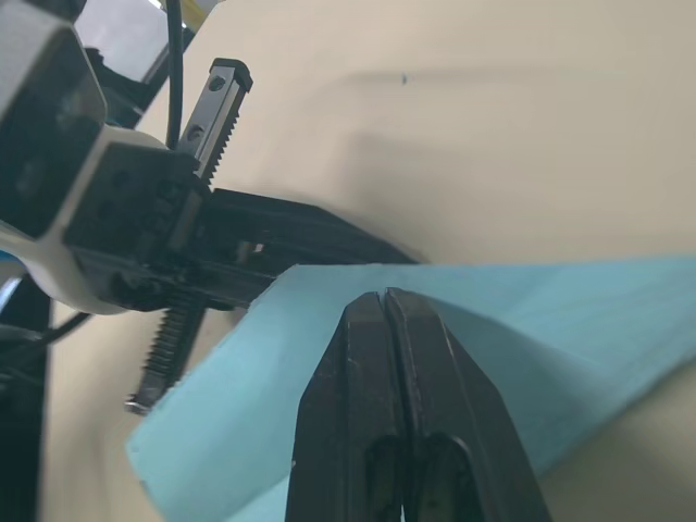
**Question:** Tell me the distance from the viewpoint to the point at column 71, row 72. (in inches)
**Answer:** 3.8 in

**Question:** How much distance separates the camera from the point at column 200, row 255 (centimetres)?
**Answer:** 12.9 cm

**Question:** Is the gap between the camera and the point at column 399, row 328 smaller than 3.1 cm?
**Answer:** nope

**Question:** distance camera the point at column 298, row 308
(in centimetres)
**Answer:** 11.6 cm

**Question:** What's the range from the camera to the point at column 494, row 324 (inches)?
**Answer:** 3.6 in

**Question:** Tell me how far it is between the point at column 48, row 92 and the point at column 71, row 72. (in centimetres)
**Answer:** 0.9 cm

